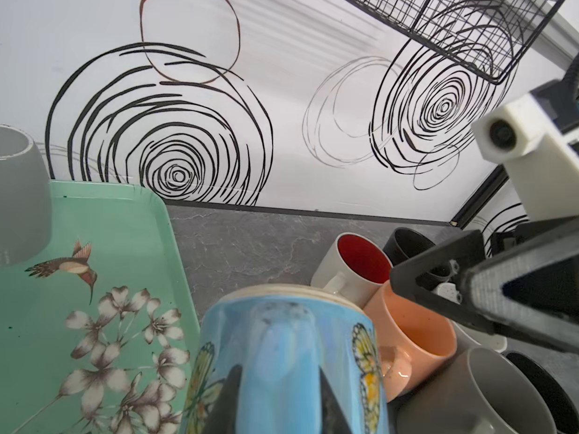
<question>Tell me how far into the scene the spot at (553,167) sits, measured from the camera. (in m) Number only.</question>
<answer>0.19</answer>
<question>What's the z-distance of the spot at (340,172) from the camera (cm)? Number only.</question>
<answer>62</answer>
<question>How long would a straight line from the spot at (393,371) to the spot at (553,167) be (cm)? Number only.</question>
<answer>20</answer>
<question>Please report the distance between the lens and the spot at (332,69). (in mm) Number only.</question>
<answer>475</answer>
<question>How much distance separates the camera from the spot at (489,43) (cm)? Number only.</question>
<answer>56</answer>
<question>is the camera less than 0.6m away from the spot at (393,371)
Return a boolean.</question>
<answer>True</answer>
